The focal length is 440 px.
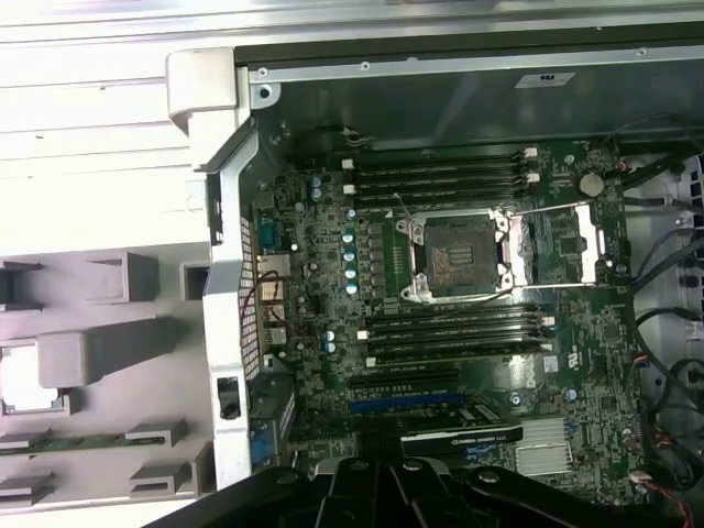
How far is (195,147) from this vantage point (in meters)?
0.212

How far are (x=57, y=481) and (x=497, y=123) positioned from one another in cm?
45.5

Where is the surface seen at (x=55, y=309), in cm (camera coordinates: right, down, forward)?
(-25.0, 3.4, 36.4)

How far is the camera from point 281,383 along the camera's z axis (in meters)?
0.320

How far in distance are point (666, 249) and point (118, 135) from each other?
1.601 ft

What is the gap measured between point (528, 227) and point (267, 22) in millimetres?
290

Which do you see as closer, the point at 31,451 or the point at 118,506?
the point at 31,451

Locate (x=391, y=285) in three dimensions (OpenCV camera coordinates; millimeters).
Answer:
(32, 13, 357)

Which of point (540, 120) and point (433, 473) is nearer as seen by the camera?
point (433, 473)

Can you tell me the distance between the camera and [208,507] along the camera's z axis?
92mm

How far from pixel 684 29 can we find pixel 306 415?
336 millimetres

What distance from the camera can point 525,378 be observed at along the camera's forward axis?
0.357 metres

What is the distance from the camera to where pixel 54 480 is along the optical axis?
14.12 inches

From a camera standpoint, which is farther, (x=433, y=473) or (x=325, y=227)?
(x=325, y=227)

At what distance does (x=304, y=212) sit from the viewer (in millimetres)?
358

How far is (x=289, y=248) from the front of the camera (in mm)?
355

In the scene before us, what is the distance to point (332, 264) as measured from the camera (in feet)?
1.171

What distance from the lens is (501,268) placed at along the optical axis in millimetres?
356

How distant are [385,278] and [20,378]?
1.003ft

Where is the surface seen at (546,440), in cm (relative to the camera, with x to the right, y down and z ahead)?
(15.8, 13.9, 35.0)

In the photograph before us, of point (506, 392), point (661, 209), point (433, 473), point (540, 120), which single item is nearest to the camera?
point (433, 473)

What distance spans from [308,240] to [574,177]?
23.0 cm

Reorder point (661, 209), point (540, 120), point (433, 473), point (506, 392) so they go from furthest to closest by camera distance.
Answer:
1. point (661, 209)
2. point (506, 392)
3. point (540, 120)
4. point (433, 473)
